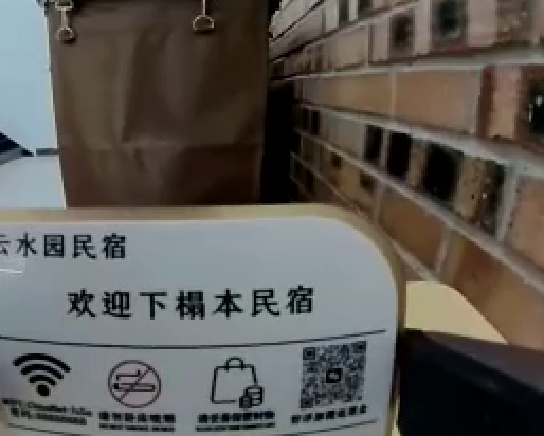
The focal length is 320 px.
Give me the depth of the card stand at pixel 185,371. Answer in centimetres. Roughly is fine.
7cm
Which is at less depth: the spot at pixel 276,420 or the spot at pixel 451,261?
the spot at pixel 276,420
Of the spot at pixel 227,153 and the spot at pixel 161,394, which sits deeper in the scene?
the spot at pixel 227,153
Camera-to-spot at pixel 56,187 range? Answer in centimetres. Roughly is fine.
259cm
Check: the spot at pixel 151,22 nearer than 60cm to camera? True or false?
true
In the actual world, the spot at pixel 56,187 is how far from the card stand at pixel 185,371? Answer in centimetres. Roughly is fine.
324cm
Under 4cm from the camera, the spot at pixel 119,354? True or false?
false
